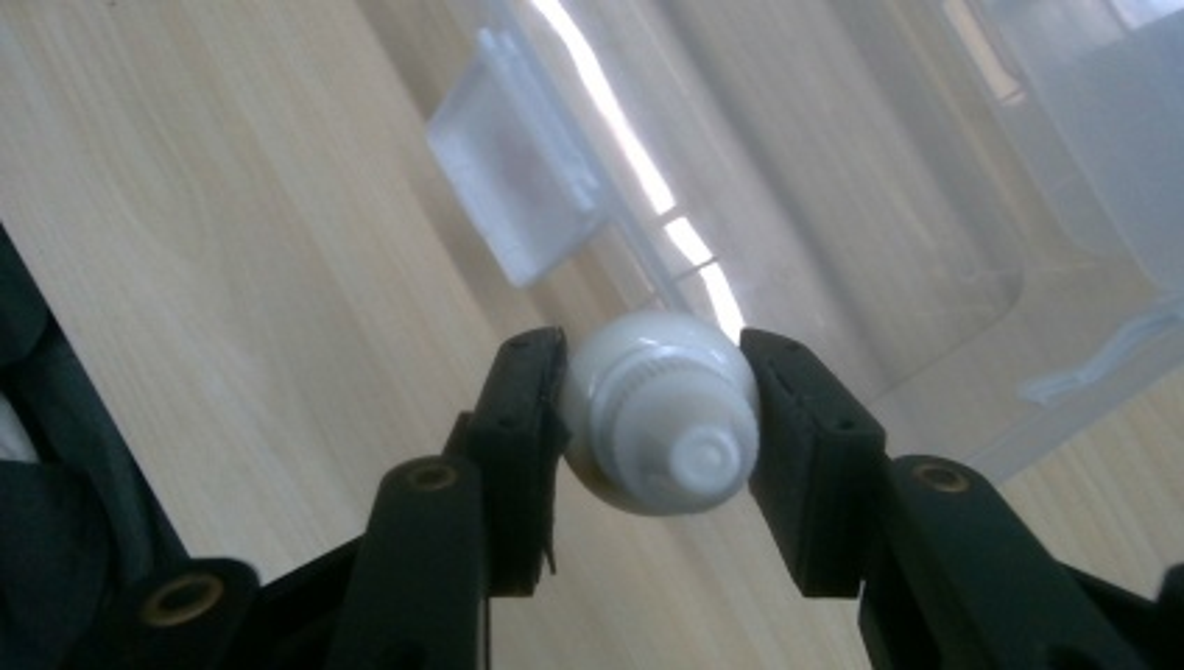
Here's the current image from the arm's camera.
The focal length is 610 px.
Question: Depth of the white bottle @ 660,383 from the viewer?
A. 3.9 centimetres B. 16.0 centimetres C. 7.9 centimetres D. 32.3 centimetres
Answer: C

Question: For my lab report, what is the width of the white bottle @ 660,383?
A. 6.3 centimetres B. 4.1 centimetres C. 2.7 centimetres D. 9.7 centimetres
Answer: C

